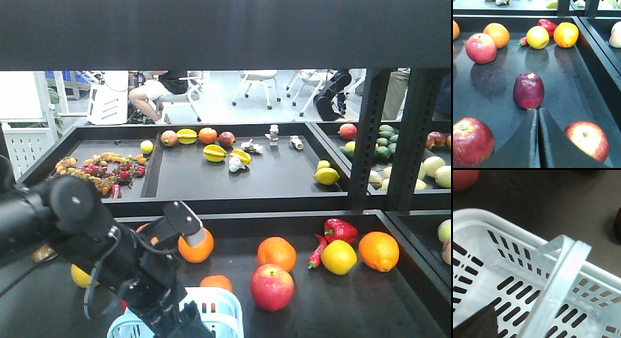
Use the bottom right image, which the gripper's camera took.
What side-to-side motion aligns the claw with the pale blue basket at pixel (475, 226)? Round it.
left by 11 centimetres

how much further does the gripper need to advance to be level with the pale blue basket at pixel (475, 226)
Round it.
about 16 centimetres

